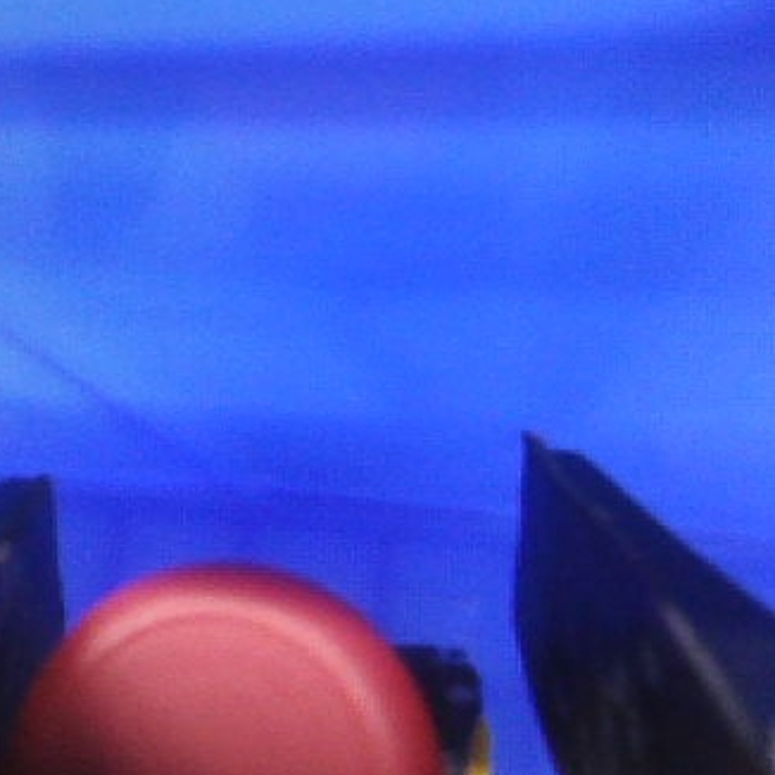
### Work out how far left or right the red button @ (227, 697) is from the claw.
0.006 m to the left

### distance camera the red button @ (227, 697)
around 0.098 m

